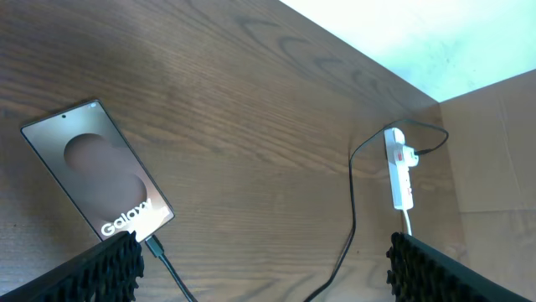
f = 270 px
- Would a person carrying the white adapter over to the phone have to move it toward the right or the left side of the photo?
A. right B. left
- B
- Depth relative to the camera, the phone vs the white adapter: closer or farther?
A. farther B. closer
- B
